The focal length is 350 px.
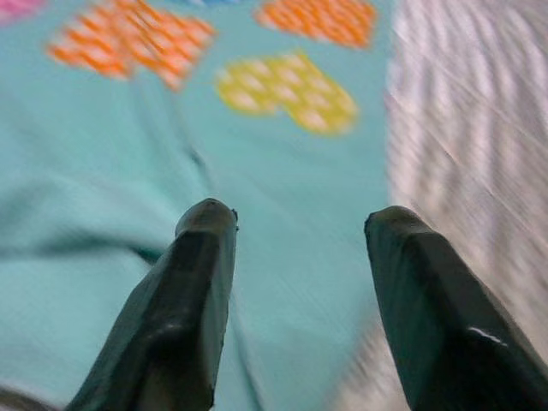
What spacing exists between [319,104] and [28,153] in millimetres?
234

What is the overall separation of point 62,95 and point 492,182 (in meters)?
0.368

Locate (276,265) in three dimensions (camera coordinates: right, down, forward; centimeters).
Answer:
(0.1, 3.8, 21.4)

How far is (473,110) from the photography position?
1.194ft

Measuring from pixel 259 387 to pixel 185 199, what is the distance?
0.401 ft

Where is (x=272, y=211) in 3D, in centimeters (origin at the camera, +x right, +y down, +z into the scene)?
(-0.1, 0.5, 23.8)

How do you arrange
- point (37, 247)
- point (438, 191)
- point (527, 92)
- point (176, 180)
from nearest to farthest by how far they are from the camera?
point (37, 247) < point (176, 180) < point (438, 191) < point (527, 92)

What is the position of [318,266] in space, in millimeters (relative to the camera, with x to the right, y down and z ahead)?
(28, 39, 219)

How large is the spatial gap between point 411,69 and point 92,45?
1.095 ft

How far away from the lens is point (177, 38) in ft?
1.167

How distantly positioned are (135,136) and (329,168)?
150 mm

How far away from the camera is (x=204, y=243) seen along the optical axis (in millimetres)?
73

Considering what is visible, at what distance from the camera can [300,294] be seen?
0.679ft

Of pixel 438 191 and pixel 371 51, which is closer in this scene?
pixel 438 191

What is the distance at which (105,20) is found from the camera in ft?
1.167

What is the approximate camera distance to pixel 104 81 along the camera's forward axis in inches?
11.64

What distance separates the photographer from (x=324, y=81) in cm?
34.6

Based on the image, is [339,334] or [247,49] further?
[247,49]

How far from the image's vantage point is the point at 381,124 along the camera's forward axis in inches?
12.63

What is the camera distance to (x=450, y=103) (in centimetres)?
36.5

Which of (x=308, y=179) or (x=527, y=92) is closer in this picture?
(x=308, y=179)

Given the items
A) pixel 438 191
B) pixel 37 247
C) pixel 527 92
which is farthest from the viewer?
pixel 527 92

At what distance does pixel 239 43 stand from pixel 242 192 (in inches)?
8.11
